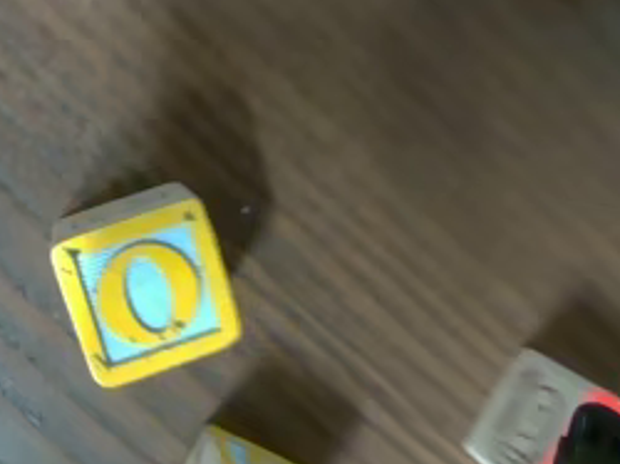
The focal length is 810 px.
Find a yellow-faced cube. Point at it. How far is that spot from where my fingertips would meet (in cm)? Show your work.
Where the fingertips would meet: at (218, 455), depth ≈ 9.5 cm
Yellow-faced cube: at (135, 254), depth ≈ 15.3 cm
Forward = object depth − fingertip depth = 15.3 − 9.5 = 5.8 cm
Right of the fingertips ≈ -1.6 cm
Down from the fingertips ≈ -1.8 cm
Distance = √(forward² + right² + down²) = √(5.8² + (-1.6)² + (-1.8)²) = 6.3 cm
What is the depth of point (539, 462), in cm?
17.5
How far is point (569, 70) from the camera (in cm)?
19.9
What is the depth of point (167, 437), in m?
0.19
